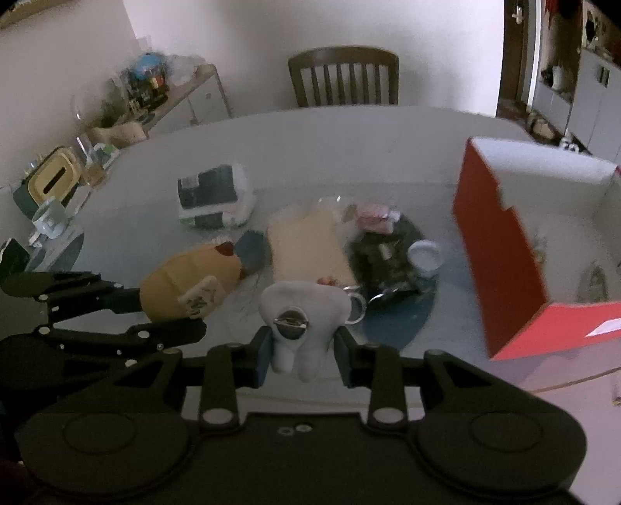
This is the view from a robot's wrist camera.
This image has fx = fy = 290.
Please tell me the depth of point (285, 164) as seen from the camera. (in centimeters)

46.0

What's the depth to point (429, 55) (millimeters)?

888

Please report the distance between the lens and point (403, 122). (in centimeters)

49.4

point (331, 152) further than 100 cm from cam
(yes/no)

no

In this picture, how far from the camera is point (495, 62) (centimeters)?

81.2

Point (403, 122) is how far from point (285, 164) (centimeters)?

25.5

